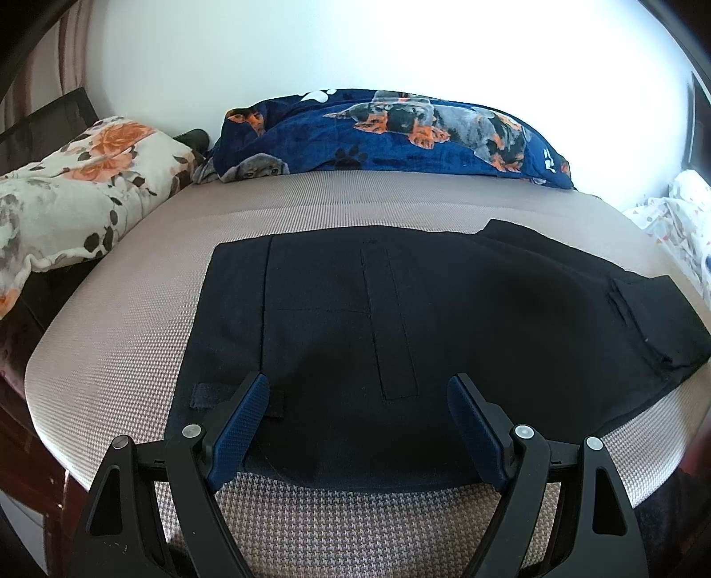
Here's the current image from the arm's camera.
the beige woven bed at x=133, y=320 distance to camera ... 18.7 cm
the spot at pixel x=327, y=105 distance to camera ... 47.0 cm
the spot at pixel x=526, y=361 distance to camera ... 14.2 cm
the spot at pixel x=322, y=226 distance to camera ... 29.8 cm
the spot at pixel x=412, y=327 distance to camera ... 15.5 cm
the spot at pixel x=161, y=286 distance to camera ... 22.1 cm
